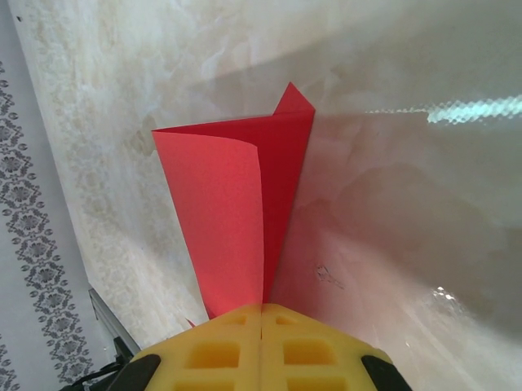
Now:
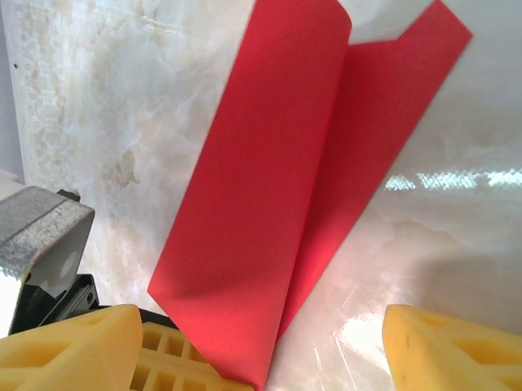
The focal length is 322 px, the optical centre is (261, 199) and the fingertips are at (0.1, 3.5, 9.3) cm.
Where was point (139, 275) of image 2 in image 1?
[174, 249]
